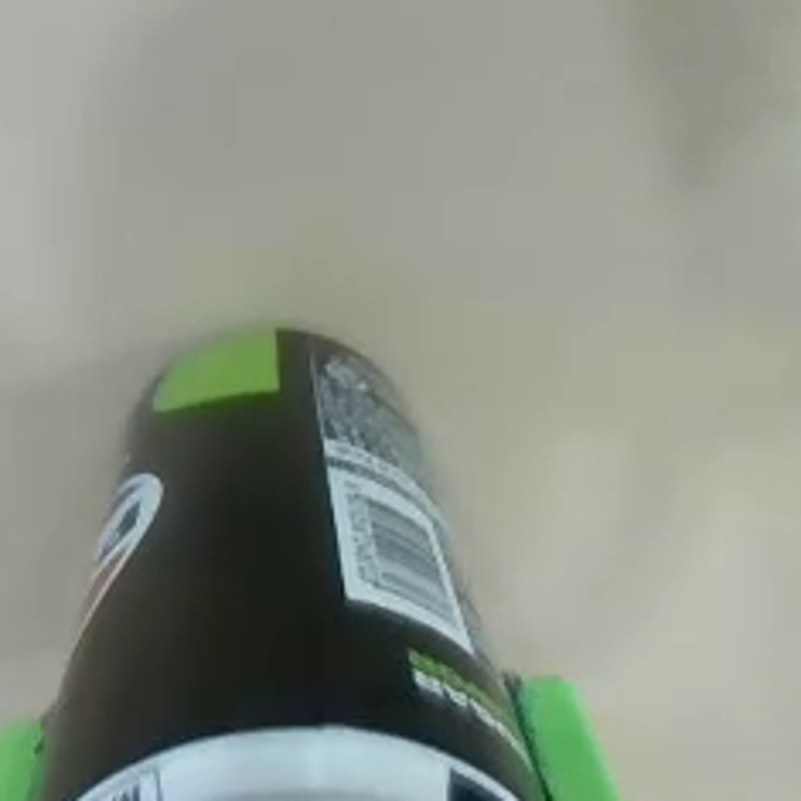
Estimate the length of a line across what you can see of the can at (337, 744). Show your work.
Actual size: about 4.9 cm
Endpoints: (46, 744), (523, 744)
Size in the image = 523 - 46 = 477 px
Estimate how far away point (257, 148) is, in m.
0.210
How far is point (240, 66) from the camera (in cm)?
20.5
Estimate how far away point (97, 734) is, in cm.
12.0
